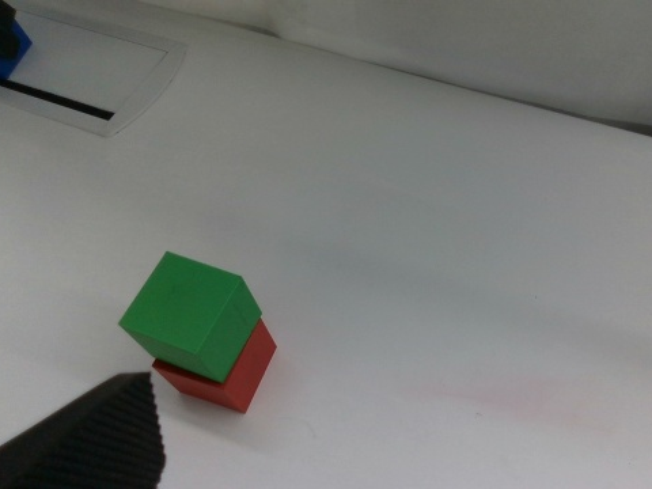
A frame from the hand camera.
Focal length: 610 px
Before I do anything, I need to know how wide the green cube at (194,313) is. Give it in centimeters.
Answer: Something like 6.7 centimeters.
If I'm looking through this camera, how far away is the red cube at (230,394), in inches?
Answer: The red cube at (230,394) sits about 15.0 inches away.
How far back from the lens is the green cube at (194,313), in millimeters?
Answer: 334 millimeters from the camera.
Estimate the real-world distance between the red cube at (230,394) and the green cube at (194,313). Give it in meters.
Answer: Looks like 0.073 meters.
